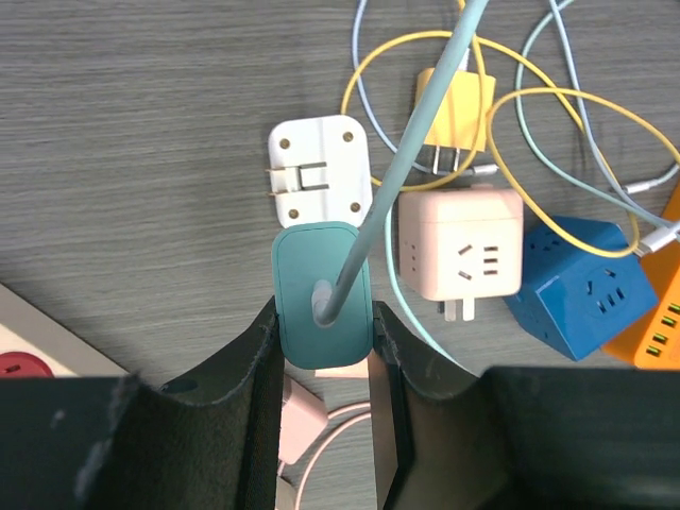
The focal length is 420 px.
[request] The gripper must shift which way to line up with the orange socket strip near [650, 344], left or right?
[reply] right
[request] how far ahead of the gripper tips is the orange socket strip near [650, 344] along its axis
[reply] 1.8 inches
